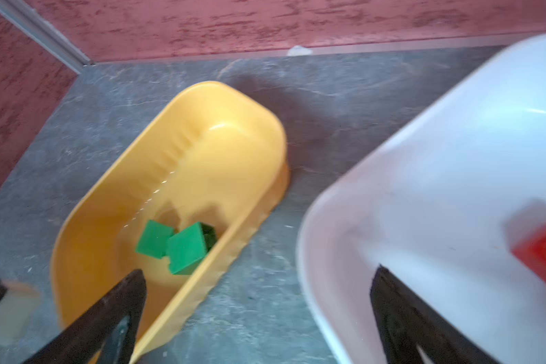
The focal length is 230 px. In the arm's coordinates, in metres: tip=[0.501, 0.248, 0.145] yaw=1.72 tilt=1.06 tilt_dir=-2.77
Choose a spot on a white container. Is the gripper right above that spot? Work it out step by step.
White container: pixel (463, 166)
Spot straight below the gripper: (309, 294)
Error right in the image ≈ 0.137 m
Error up in the image ≈ 0.079 m
Image right, in the arm's axes = (cos(yaw), sin(yaw)) = (cos(1.72), sin(1.72)) = (-0.149, 0.989)
Image up, in the arm's axes = (-sin(yaw), cos(yaw)) = (-0.989, -0.149)
Move = error right × image right + error up × image up = 0.137 × (-0.149, 0.989) + 0.079 × (-0.989, -0.149) = (-0.099, 0.124) m
New position = tip + move = (0.501, 0.248) + (-0.099, 0.124) = (0.402, 0.372) m
Length of the move = √((-0.099)² + 0.124²) = 0.159 m
Lined up (within 0.02 m)? 0.159 ≥ 0.02, so no
